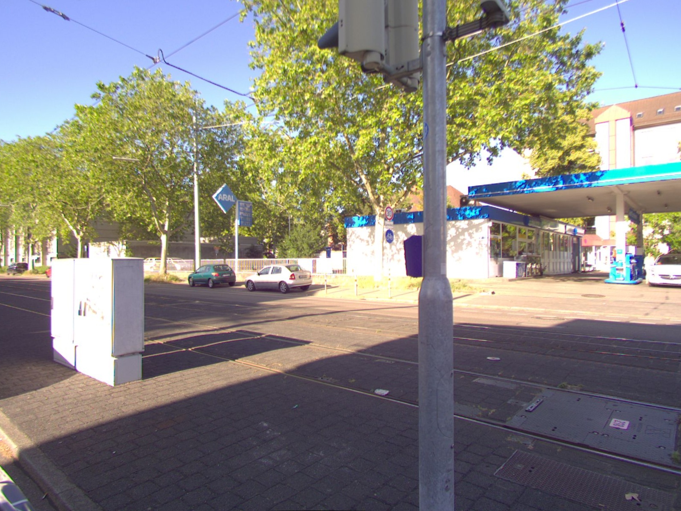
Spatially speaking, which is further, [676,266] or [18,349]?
[676,266]

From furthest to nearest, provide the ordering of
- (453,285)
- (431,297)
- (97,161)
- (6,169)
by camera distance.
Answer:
1. (6,169)
2. (97,161)
3. (453,285)
4. (431,297)

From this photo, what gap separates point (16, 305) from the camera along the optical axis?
1377 centimetres

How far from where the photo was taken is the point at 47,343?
23.1ft

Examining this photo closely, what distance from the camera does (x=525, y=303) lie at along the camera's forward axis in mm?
14959

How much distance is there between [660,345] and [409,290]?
42.8 ft

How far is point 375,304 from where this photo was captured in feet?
49.6

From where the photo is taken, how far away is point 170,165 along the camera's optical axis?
31.1m

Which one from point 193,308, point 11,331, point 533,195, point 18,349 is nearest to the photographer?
point 18,349

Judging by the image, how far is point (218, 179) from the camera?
3147 centimetres

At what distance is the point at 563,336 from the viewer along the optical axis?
7.70 metres

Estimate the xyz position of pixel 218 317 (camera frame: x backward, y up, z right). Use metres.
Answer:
(-10.42, -1.49, -3.02)

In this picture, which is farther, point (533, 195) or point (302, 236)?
point (302, 236)

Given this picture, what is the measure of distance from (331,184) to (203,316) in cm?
1767

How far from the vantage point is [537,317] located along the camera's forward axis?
1149cm

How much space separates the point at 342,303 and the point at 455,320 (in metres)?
6.06

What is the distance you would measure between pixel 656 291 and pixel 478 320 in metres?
12.0

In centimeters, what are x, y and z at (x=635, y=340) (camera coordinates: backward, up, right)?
(-719, -136, 483)

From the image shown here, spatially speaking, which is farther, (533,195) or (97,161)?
(97,161)

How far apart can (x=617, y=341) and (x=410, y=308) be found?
22.7 feet

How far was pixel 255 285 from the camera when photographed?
22538mm

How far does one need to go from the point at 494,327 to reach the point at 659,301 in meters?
9.30

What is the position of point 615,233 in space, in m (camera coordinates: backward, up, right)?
(-43.69, 2.14, 27.44)
